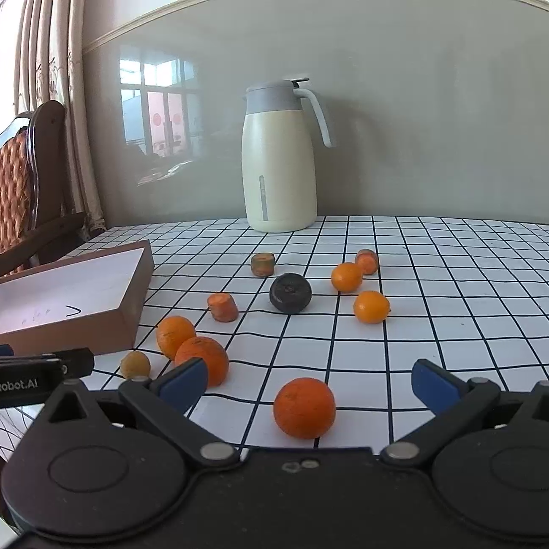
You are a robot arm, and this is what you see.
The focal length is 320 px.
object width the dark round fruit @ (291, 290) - 42 millimeters.
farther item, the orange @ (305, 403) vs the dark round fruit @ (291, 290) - The dark round fruit.
